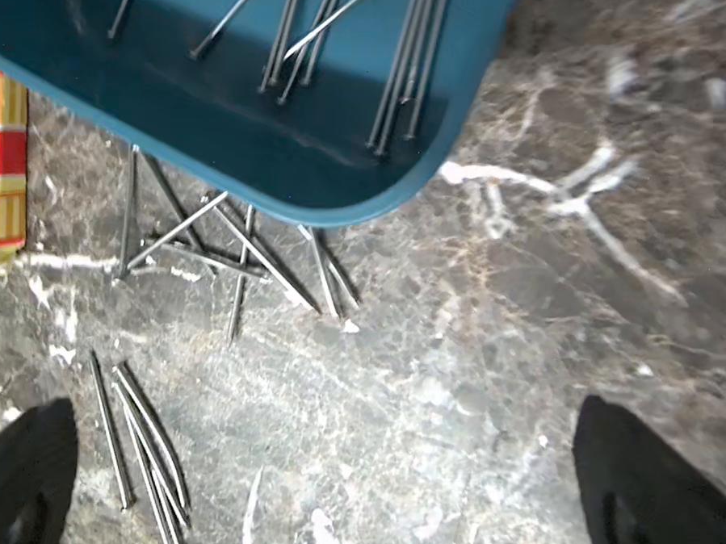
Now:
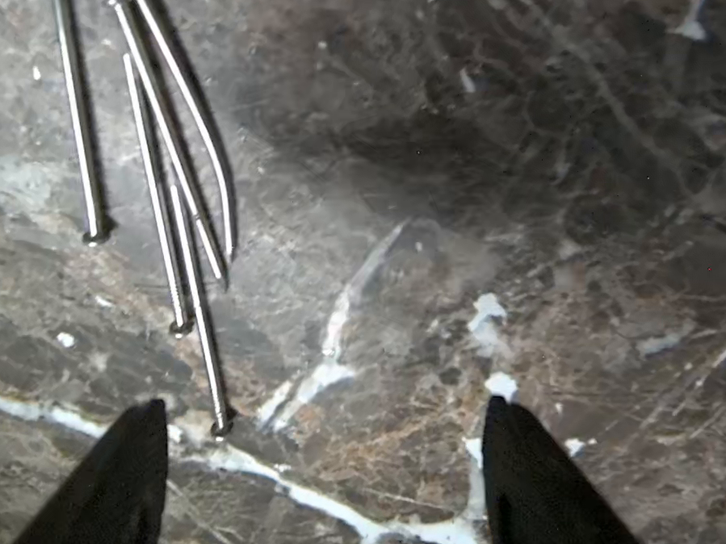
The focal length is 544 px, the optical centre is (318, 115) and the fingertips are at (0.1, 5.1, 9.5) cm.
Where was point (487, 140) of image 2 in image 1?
[282, 412]
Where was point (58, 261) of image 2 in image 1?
[117, 525]
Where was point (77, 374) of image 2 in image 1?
out of view
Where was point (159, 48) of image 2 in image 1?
[135, 400]
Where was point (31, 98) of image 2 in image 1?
[96, 436]
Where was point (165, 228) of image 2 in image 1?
[154, 497]
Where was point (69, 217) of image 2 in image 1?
[117, 497]
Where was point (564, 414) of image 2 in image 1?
out of view
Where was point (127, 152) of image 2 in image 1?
[135, 456]
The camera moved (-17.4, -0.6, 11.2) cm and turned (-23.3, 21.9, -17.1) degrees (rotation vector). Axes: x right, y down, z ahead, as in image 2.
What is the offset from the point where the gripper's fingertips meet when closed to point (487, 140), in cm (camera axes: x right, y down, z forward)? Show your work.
In image 1: (282, 412)
Lens distortion: small
With the camera's turn undone = (282, 412) rotated by (23.3, -21.9, 17.1) degrees = (18, 131)
Shift in x = 18 - 487 = -469 px
Pixels from centre = 18 - 318 = -300 px
Depth = (focal length * move right - pixels from centre * move ahead) / shift = (544 * (-17.4) - (-300) * 11.2) / (-469) = (-9465.6 - (-3360)) / (-469) = -6105.6 / (-469) = 13.0 cm
Right of the camera = (x - centre x) * depth / focal length = (487 - 318) * 13.0 / 544 = 4.0 cm
Down from the camera = (y - centre y) * depth / focal length = (140 - 115) * 13.0 / 544 = 0.6 cm
Offset = (right, down, depth) - fingertips = (4.0, 0.6, 13.0) - (0.1, 5.1, 9.5) = (3.9, -4.5, 3.5) cm
Between the fingers? no
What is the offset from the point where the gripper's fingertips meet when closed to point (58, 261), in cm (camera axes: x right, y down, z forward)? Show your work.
In image 1: (117, 525)
Lens distortion: small
With the camera's turn undone = (117, 525) rotated by (23.3, -21.9, 17.1) degrees = (-198, 202)
Shift in x = -198 - 58 = -256 px
Pixels from centre = -198 - 318 = -516 px
Depth = (focal length * move right - pixels from centre * move ahead) / shift = (544 * (-17.4) - (-516) * 11.2) / (-256) = (-9465.6 - (-5779.2)) / (-256) = -3686.4 / (-256) = 14.4 cm
Right of the camera ≈ -6.9 cm
Down from the camera ≈ 3.6 cm
Offset = (right, down, depth) - fingertips = (-6.9, 3.6, 14.4) - (0.1, 5.1, 9.5) = (-7.0, -1.5, 4.9) cm
Between the fingers? no
